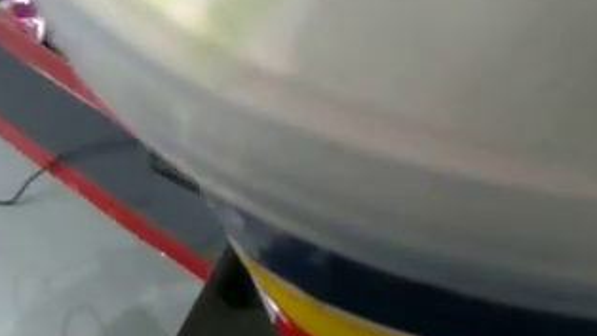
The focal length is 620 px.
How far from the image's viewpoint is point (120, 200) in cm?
124.5

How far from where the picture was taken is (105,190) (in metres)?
1.257

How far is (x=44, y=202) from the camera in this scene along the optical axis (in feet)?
4.642

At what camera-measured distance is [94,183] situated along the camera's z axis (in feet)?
4.162

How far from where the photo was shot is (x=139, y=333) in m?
1.250

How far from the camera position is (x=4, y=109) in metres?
1.368

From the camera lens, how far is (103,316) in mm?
1278

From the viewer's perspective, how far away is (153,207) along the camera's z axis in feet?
4.032

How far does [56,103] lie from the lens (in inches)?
53.18
